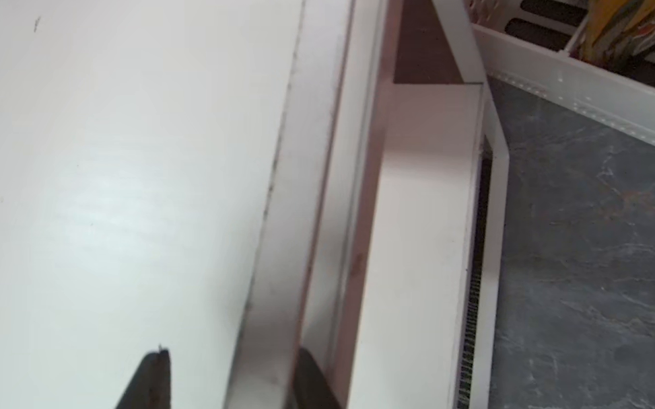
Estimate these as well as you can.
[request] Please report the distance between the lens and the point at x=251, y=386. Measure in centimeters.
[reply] about 8.7 centimetres
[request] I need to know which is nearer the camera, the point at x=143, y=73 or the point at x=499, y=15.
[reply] the point at x=143, y=73
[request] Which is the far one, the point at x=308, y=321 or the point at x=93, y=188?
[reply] the point at x=93, y=188
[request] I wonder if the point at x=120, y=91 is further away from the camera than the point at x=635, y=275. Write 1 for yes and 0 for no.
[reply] 0
